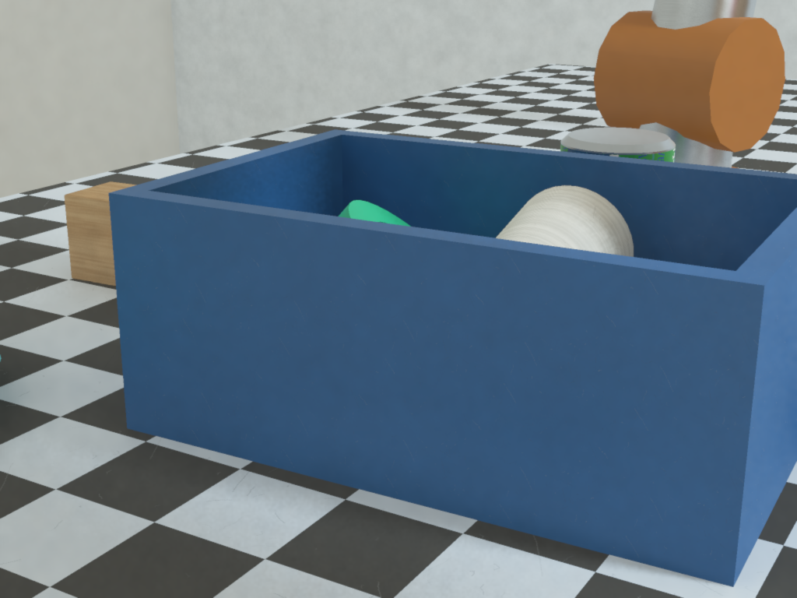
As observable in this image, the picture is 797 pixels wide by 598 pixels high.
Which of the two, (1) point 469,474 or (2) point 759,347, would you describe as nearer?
(2) point 759,347

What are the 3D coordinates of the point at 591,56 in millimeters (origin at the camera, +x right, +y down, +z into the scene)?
(551, -693, 3295)

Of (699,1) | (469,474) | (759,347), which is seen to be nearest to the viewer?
(759,347)

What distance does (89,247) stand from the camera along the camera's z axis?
802 mm

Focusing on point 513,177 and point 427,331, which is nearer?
point 427,331

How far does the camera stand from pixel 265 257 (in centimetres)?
50.4

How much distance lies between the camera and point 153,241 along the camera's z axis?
1.749 ft

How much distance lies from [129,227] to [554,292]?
0.211 metres

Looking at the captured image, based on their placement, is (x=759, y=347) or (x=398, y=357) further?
(x=398, y=357)

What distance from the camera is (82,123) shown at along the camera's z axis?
12.332ft

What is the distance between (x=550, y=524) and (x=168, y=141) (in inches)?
150.33

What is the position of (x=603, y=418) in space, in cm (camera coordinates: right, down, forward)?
(7.9, 4.6, 44.5)

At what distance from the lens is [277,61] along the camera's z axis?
3859 mm

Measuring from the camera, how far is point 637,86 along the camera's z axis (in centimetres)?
93.9

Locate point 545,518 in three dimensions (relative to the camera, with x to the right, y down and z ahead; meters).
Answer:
(0.060, 0.089, 0.470)

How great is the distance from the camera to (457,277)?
1.508ft

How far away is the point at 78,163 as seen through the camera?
3.769m

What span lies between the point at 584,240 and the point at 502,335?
11.9cm

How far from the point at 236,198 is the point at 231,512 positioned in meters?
0.183

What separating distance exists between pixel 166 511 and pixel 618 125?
0.618 meters

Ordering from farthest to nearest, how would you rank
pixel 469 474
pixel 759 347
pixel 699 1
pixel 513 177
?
pixel 699 1, pixel 513 177, pixel 469 474, pixel 759 347

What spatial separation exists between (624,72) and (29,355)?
0.533 m

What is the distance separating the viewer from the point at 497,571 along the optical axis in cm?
44.9
